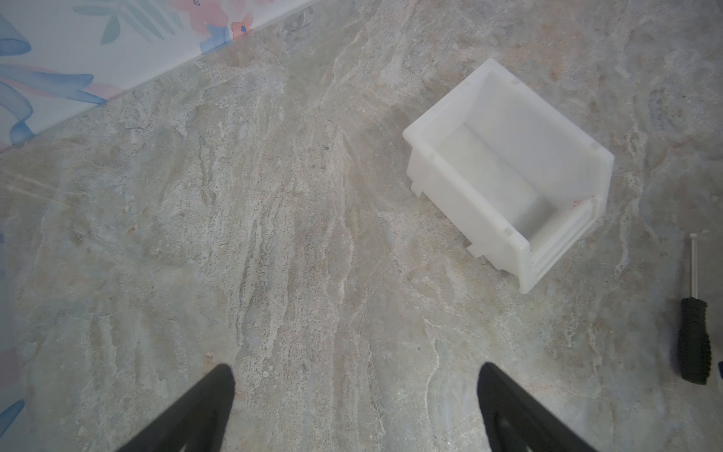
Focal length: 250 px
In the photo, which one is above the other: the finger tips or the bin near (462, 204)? the bin near (462, 204)
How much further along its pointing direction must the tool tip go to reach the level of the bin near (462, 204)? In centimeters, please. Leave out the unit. 15.1
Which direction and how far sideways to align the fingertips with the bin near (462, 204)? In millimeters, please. 95 to the right
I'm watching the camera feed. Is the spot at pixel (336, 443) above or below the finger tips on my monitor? below
